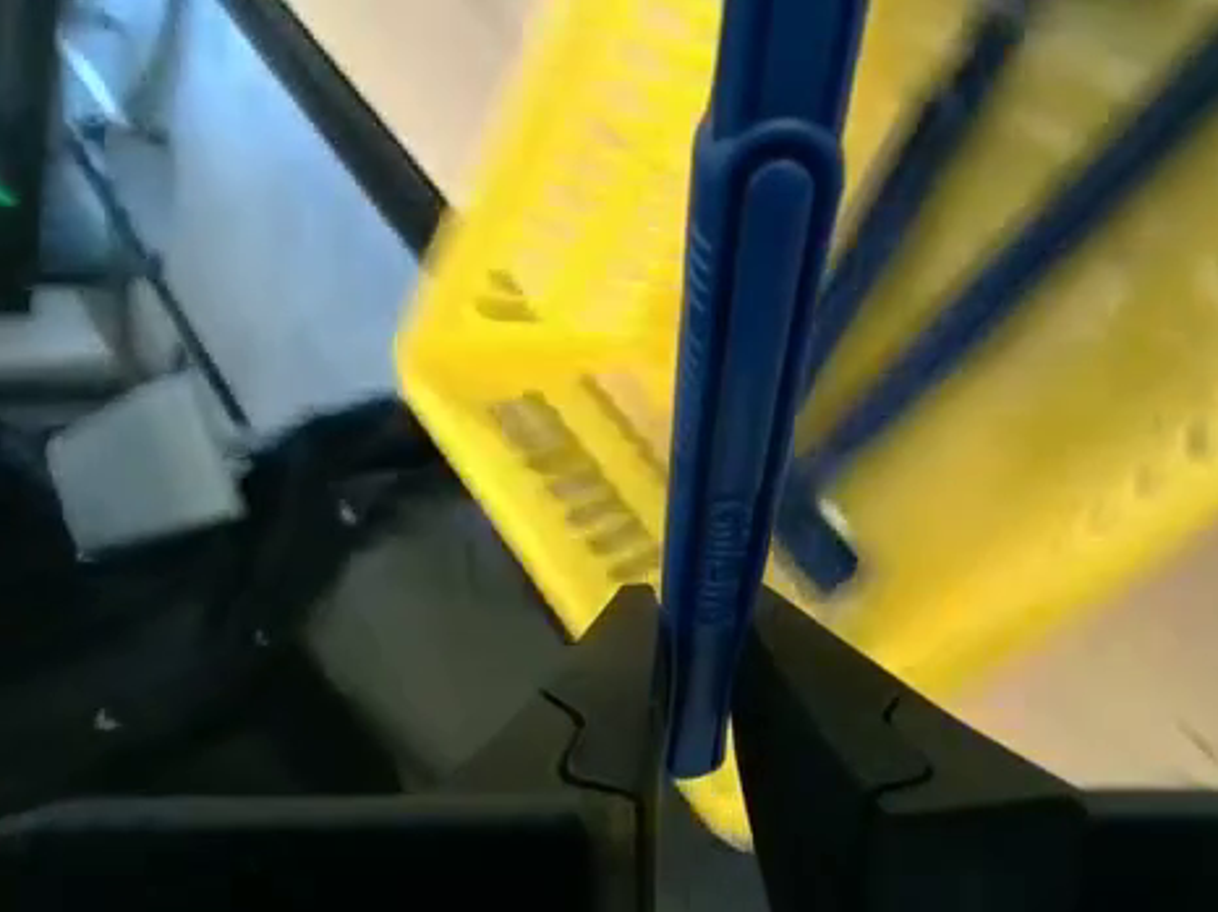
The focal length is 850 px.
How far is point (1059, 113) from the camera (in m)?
0.13
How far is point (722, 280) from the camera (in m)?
0.07
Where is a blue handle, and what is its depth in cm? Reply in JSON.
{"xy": [767, 145], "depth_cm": 5.8}
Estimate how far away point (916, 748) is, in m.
0.06
